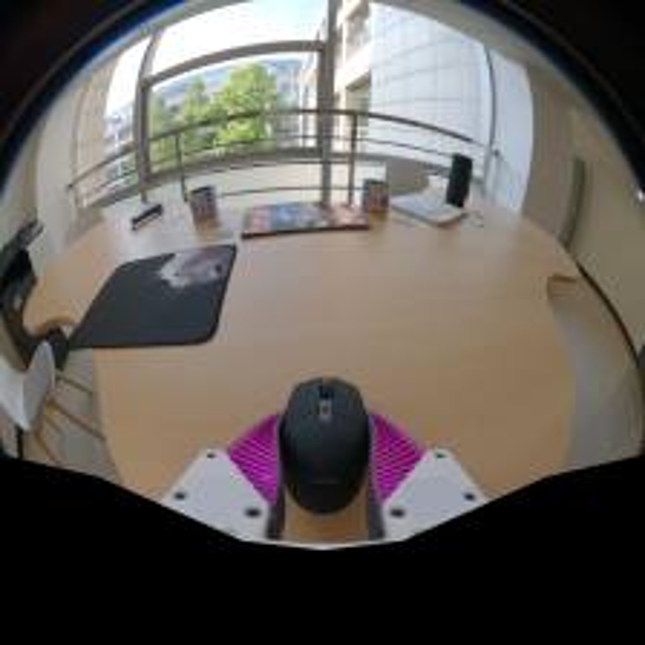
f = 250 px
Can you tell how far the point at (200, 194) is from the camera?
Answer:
Close to 19.8 in.
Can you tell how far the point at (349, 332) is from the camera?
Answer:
Close to 11.4 in.
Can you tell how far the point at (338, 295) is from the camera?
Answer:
Close to 13.3 in.
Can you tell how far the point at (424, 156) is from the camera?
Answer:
Close to 65.0 in.
